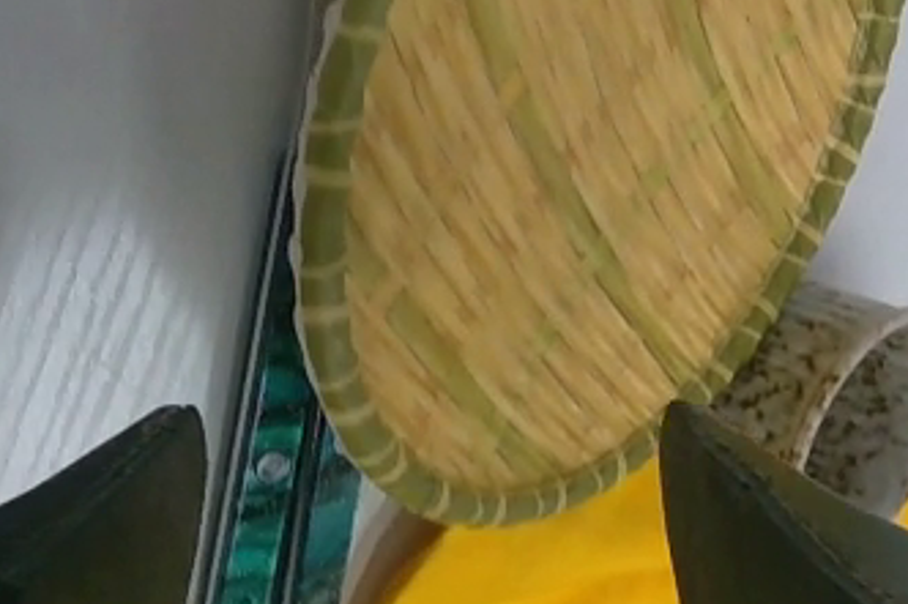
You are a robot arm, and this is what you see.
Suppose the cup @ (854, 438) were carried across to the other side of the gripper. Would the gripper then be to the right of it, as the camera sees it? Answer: yes
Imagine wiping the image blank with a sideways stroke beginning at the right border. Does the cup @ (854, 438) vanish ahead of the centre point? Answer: yes
